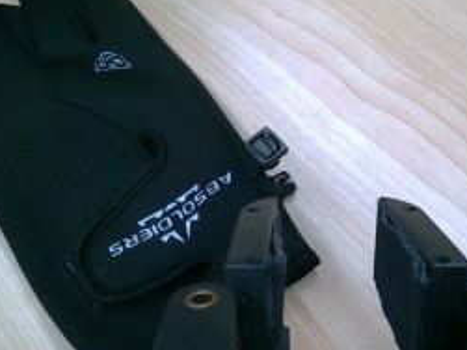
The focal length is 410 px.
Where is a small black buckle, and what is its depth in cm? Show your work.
Pixel: (265, 144)
Edges: (253, 134), (278, 159)
Span in pixels = √((278 − 253)² + (159 − 134)²) = 35 px
Actual span ≈ 1.5 cm
Distance from the camera = focal length × actual span ÷ span in pixels = 410 × 1.5 ÷ 35 = 17.6 cm
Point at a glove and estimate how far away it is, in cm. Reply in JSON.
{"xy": [120, 177], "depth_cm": 15.5}
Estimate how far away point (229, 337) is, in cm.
6.0
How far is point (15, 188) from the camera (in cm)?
16.0
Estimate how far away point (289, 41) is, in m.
0.22
